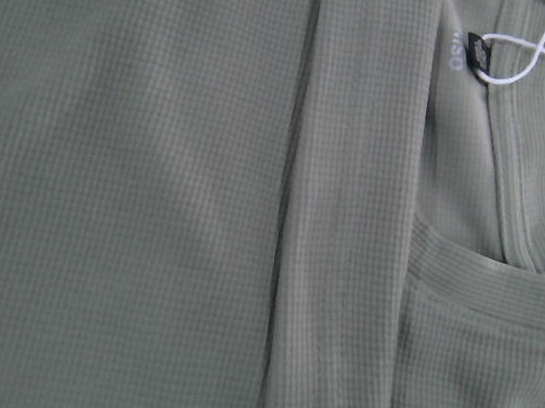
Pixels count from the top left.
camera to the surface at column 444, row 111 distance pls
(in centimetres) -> 18.3 cm
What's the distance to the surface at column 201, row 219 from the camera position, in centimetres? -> 16.5 cm
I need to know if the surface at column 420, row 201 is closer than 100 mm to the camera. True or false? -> false
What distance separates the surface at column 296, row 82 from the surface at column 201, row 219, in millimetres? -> 56 mm
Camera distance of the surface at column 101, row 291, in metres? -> 0.159 m
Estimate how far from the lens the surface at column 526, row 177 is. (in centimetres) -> 18.5 cm
